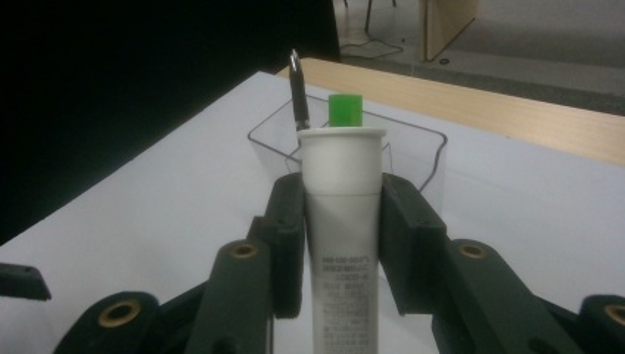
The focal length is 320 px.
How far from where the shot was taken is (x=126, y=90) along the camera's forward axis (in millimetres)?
689

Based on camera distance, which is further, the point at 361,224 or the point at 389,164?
the point at 389,164

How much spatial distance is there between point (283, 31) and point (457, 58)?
104.4cm

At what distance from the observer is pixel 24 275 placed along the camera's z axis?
19.5 centimetres

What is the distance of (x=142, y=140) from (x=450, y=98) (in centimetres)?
66.6

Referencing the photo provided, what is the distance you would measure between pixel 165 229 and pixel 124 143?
1.590 ft

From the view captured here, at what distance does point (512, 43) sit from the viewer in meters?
1.645

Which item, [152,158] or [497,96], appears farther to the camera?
[152,158]

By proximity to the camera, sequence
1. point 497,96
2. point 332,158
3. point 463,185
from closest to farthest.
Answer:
point 332,158, point 463,185, point 497,96

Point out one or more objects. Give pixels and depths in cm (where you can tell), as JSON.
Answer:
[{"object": "clear plastic organizer", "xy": [428, 139]}, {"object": "white tube", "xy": [341, 221], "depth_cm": 7.6}, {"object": "black pen", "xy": [297, 89], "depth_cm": 24.9}, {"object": "green highlighter", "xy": [344, 109], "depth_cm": 22.1}]

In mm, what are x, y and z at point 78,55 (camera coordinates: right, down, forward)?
(-444, -232, 606)

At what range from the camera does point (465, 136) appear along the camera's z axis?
0.328m

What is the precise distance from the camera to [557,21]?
1697 mm

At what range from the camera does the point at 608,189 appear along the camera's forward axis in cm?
25.1

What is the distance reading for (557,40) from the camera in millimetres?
1577

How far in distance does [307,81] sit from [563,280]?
425 mm

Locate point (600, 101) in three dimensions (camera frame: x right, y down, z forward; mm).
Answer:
(1129, -297, 1244)

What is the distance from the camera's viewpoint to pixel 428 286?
2.73 inches
